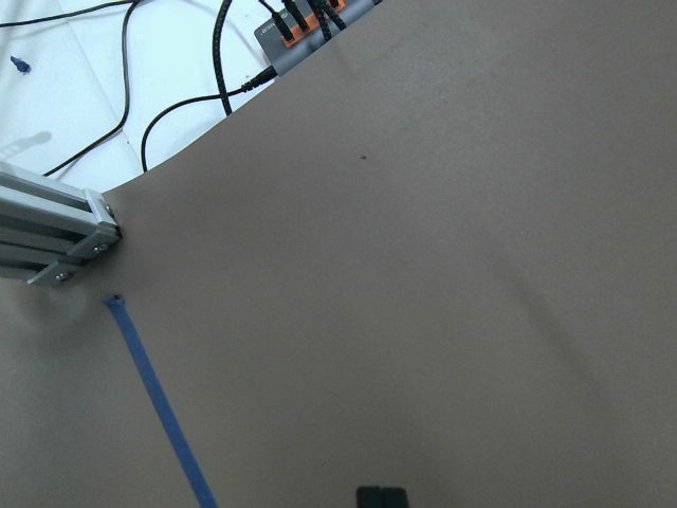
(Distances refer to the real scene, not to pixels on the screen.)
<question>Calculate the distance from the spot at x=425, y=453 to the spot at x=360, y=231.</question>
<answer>approximately 12.8 cm</answer>
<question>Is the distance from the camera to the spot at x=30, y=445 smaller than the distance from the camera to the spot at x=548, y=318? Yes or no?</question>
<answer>no</answer>
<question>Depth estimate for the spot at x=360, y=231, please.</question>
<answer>approximately 29.0 cm</answer>
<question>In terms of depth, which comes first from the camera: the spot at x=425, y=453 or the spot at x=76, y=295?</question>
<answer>the spot at x=425, y=453</answer>
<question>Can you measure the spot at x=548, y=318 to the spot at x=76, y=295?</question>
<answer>approximately 29.7 cm</answer>
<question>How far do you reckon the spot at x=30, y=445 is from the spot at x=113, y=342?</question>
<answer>approximately 9.1 cm</answer>
